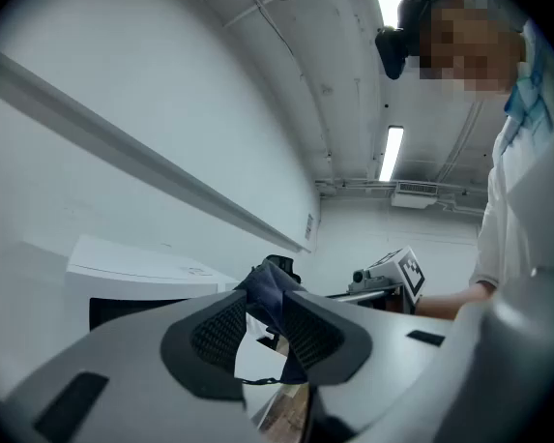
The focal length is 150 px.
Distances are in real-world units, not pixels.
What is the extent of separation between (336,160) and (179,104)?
106.91 inches

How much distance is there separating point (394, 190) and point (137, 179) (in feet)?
13.179

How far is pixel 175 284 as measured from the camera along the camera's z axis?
23.9 centimetres

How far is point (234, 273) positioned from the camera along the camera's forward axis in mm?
1452

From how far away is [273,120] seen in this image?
1.604 m

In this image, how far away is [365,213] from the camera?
3.294 meters

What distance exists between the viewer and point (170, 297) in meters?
0.229

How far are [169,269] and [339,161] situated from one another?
10.129 ft

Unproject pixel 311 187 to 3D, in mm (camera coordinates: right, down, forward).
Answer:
(742, -728, 3031)

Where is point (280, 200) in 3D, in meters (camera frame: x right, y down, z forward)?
(0.052, -0.275, 1.906)

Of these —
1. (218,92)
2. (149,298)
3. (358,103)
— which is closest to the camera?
(149,298)

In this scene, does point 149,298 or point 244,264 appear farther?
point 244,264

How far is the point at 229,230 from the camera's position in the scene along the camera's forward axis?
136.4 cm

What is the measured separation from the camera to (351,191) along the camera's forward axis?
3359 millimetres

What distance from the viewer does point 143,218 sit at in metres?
0.694

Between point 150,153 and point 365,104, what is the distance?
8.175ft

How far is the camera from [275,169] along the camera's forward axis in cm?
172.7

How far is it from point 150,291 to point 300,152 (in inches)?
104.88

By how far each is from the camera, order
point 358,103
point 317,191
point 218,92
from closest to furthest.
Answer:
point 218,92
point 358,103
point 317,191

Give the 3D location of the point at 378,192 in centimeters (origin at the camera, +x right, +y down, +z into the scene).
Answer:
(246.4, -69.0, 316.1)

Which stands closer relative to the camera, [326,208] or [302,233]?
[302,233]

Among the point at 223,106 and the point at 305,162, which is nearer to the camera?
the point at 223,106

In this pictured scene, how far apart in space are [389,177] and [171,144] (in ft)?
9.688
